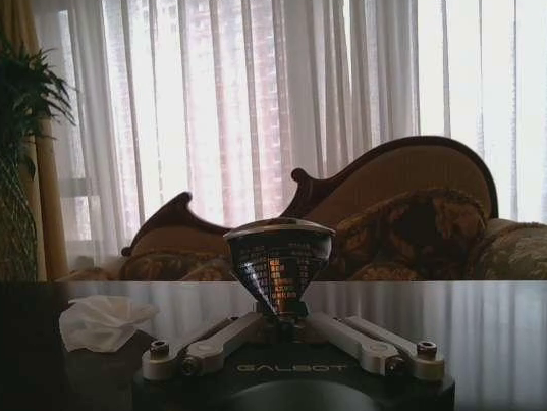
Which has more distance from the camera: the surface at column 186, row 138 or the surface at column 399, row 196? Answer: The surface at column 186, row 138
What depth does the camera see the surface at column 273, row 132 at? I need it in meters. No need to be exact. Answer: 2.4 meters
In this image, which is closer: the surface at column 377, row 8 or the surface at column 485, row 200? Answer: The surface at column 485, row 200
